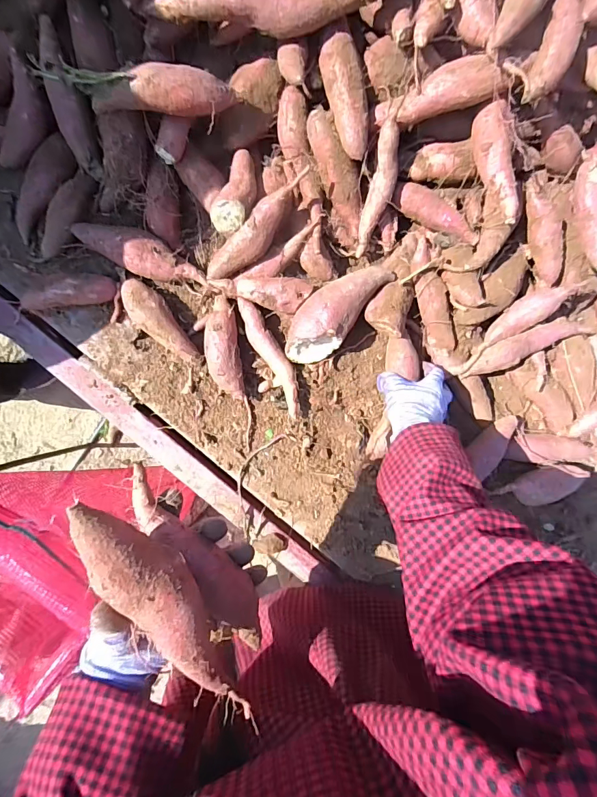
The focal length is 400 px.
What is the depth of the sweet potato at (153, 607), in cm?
27.7
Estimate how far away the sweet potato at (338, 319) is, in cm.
55.8
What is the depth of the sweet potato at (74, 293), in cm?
54.6
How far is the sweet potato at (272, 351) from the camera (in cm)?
56.9
